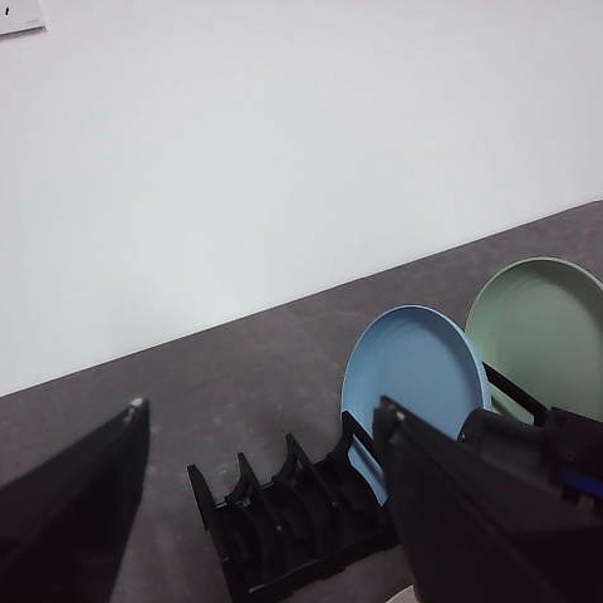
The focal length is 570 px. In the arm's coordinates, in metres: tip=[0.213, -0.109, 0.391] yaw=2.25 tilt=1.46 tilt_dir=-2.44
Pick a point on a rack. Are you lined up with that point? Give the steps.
Rack: at (279, 529)
Spot straight below the gripper: below the picture
Gap right in the picture ≈ -0.034 m
Gap up in the picture ≈ 0.265 m
Picture right, in the arm's axes = (cos(yaw), sin(yaw)) = (cos(2.25), sin(2.25)) = (-0.628, 0.778)
Picture up, in the arm's axes = (-sin(yaw), cos(yaw)) = (-0.778, -0.628)
Move = gap right × picture right + gap up × picture up = -0.034 × (-0.628, 0.778) + 0.265 × (-0.778, -0.628) = (-0.185, -0.193) m
Goal = tip + move = (0.213, -0.109) + (-0.185, -0.193) = (0.028, -0.302) m
Distance to move = √((-0.185)² + (-0.193)²) = 0.267 m
Lined up (within 0.02 m)? 0.267 ≥ 0.02, so no
